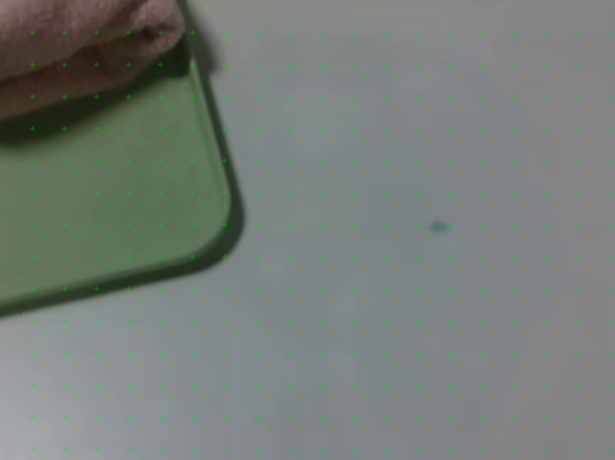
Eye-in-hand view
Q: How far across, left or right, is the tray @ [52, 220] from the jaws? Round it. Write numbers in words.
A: left by four inches
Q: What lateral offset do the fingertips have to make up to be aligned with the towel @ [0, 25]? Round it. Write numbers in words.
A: left by five inches
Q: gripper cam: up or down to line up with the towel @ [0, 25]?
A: up
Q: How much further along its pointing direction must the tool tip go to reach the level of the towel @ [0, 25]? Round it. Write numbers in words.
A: eleven inches
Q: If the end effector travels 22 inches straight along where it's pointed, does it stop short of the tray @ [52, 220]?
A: no
